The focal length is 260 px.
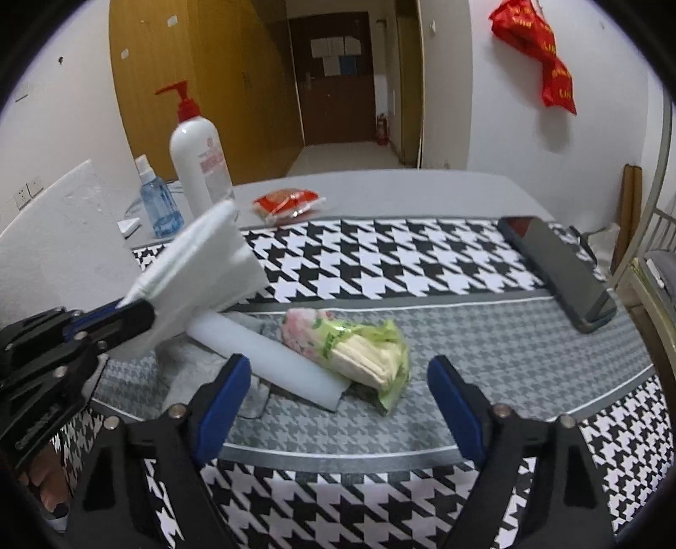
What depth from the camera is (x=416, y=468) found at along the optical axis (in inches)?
4.28

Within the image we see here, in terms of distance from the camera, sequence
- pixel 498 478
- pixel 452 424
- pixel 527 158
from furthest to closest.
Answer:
pixel 527 158 → pixel 452 424 → pixel 498 478

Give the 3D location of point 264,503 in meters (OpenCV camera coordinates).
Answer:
(-0.040, 0.116, 0.099)

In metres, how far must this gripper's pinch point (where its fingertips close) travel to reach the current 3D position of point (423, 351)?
0.06

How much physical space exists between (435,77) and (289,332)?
5.691ft

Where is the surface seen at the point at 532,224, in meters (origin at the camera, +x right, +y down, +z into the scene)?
(0.231, -0.075, 0.238)

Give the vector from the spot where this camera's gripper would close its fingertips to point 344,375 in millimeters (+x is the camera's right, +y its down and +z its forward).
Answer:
(2, 14, 13)

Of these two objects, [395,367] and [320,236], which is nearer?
[395,367]

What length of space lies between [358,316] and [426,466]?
0.11 metres

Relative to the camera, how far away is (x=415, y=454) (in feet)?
0.38

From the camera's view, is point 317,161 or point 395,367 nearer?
point 395,367

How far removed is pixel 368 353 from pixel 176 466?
9.6 centimetres

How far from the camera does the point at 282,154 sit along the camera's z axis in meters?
2.35

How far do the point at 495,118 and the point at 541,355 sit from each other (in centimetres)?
121.3

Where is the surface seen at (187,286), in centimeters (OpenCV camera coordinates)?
(-8.7, 0.0, 13.2)

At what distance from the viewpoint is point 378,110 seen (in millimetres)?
2937

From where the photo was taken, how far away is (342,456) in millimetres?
119

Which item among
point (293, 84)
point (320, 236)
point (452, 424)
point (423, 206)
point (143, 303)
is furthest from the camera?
point (293, 84)

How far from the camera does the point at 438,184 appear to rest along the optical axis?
1.127ft

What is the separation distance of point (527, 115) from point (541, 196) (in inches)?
19.13

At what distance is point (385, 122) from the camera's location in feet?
9.62

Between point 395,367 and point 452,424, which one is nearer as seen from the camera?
point 452,424

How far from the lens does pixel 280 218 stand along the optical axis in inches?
11.06

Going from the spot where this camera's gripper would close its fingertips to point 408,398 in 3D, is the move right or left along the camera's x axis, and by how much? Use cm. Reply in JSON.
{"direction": "right", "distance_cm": 4.0}

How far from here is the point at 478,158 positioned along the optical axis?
989 millimetres

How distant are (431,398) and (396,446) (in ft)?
0.12

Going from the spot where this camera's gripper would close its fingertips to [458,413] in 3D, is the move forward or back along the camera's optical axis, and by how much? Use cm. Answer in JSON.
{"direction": "back", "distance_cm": 5.3}
